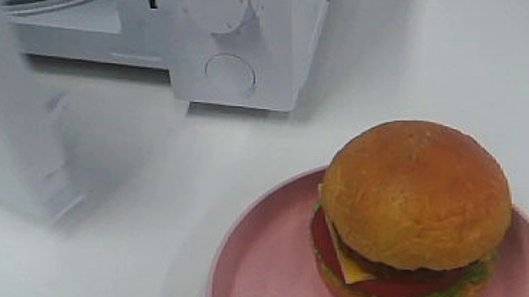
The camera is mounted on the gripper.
[request] Edge to edge, how wide is the round button at pixel (231, 75)? Measure in m.
[reply] 0.036
[request] Which is more close to camera, the burger at pixel (412, 214) or the round button at pixel (231, 75)?
[reply] burger
